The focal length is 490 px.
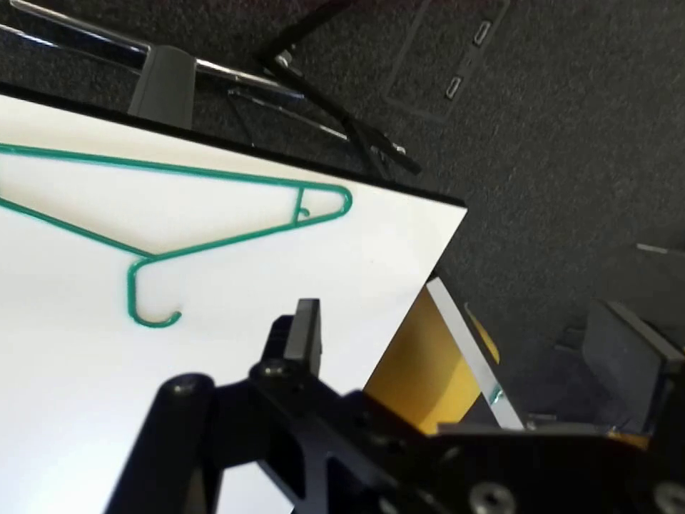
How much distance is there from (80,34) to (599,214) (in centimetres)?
163.3

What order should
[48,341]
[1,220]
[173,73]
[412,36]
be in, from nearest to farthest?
1. [1,220]
2. [48,341]
3. [173,73]
4. [412,36]

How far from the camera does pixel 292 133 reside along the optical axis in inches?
50.71

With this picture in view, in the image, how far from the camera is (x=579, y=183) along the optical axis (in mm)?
1606

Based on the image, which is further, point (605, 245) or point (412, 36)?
point (605, 245)

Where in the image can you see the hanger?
(155, 168)

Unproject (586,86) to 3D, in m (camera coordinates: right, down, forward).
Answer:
(0.706, -0.492, 1.391)

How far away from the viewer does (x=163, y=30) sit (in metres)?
1.08

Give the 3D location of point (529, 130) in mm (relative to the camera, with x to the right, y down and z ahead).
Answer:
(560, -377, 1444)

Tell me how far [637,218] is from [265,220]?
5.481ft

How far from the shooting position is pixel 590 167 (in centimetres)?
157.2

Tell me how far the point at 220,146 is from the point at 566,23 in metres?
1.16

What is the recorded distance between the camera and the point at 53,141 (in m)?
0.46

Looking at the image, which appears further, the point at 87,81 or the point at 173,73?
the point at 87,81

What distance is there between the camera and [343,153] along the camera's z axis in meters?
1.35

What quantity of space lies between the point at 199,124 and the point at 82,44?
0.946ft

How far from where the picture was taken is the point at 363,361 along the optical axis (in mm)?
756

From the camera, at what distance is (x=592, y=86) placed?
54.94 inches
